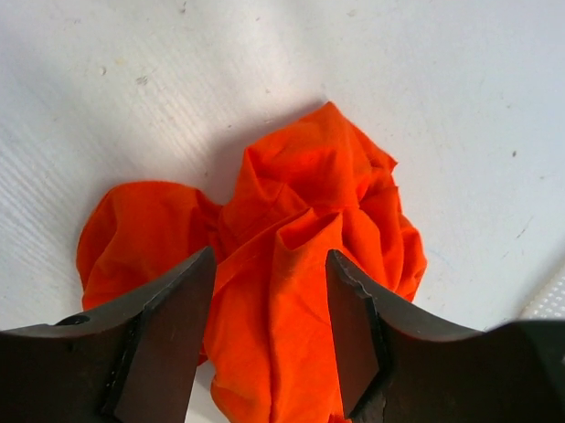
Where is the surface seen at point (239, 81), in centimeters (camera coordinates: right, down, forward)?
(-2.8, -8.3, 22.9)

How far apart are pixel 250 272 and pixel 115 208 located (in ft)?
0.266

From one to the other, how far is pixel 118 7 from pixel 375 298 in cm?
19.7

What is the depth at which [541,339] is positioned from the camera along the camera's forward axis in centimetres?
3.2

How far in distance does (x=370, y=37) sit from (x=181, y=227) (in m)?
0.194

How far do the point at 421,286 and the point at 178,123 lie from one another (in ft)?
0.955

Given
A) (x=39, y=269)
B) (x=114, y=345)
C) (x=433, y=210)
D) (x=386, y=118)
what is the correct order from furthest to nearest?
1. (x=433, y=210)
2. (x=386, y=118)
3. (x=39, y=269)
4. (x=114, y=345)

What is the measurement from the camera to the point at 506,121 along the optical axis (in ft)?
1.190

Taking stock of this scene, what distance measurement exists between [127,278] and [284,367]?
10.4cm

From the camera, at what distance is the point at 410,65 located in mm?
287

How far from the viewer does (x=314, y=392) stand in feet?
0.768

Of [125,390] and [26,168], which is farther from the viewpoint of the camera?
[26,168]

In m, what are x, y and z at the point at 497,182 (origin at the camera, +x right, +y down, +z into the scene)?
(0.233, -0.032, 0.384)

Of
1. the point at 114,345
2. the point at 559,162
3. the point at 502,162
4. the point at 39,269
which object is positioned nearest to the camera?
the point at 114,345

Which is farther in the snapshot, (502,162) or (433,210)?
(502,162)

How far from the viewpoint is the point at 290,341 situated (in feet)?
0.671

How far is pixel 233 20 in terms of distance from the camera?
0.714 feet

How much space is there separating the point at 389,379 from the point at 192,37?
0.211 metres

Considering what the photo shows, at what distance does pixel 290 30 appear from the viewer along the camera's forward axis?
0.235 m

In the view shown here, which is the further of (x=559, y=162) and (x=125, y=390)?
(x=559, y=162)

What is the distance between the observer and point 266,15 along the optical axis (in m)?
0.226

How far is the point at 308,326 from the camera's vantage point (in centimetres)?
20.9

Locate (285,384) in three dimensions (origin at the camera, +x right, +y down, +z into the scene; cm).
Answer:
(0.2, 10.5, 21.4)
